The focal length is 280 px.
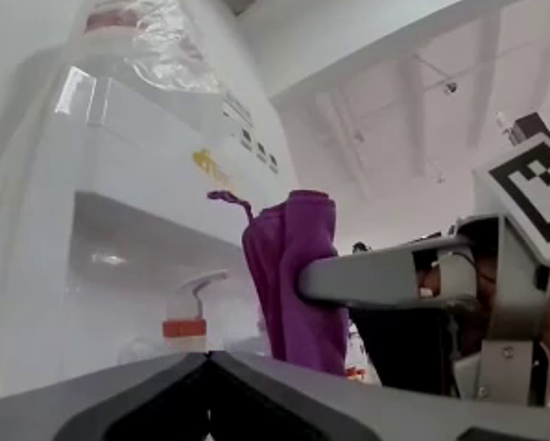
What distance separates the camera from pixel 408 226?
20.798 feet

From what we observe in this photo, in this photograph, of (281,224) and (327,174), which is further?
(327,174)

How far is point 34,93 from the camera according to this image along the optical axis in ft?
1.124

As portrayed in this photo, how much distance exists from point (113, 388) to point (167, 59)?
1.240ft

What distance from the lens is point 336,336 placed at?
0.175 metres

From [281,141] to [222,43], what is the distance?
0.714m

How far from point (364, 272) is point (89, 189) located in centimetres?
16.1

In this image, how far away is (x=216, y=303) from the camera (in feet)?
0.814

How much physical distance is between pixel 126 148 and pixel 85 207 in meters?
0.050

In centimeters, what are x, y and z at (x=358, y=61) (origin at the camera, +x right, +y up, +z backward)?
(61.5, 107.2, -178.1)

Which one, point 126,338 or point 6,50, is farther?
point 6,50

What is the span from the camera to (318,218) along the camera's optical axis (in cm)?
19.3

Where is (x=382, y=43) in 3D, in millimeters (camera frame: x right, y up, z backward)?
(767, 1154, -1675)

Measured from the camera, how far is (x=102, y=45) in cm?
27.3

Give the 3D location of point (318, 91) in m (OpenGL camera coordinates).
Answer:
(0.343, 0.936, -1.958)

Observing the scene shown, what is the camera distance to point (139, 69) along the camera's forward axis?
0.279 meters

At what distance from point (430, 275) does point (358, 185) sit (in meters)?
6.043

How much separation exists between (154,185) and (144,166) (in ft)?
0.046

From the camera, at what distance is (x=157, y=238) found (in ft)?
0.606

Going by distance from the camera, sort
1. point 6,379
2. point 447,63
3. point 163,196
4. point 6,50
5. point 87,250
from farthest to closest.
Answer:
1. point 447,63
2. point 6,50
3. point 163,196
4. point 87,250
5. point 6,379

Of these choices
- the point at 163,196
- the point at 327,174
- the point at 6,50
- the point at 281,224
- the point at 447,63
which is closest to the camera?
the point at 163,196

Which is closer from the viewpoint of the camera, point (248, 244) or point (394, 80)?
point (248, 244)

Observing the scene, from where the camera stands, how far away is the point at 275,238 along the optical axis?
0.648 ft
